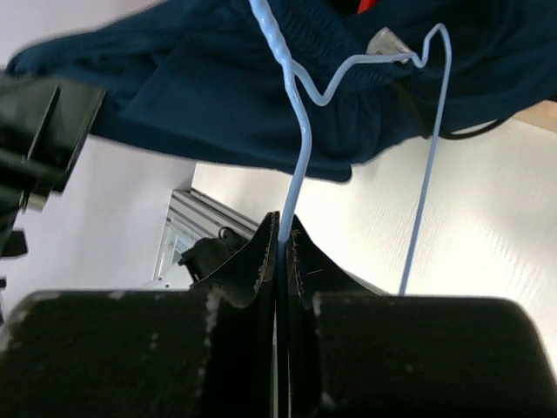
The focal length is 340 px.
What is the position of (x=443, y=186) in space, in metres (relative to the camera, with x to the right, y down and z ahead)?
(0.217, -0.019, 0.450)

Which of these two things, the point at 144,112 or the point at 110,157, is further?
the point at 110,157

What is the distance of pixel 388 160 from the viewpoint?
50.1 centimetres

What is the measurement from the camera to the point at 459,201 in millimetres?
436

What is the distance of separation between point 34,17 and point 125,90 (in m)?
0.44

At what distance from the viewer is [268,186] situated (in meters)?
0.64

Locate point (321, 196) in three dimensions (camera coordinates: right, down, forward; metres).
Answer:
(0.067, -0.008, 0.571)

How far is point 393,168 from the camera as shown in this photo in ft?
1.62

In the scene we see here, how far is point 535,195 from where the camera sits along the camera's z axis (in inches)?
15.16

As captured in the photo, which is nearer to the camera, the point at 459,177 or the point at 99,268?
the point at 459,177

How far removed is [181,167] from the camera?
78.1cm

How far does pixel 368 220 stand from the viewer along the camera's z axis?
0.51 metres

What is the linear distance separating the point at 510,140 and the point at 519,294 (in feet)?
0.60

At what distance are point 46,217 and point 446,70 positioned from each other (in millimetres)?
673

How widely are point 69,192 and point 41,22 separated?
28.0cm

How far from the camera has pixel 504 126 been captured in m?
0.41

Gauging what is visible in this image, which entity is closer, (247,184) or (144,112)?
(144,112)

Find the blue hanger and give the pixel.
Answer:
(298, 112)
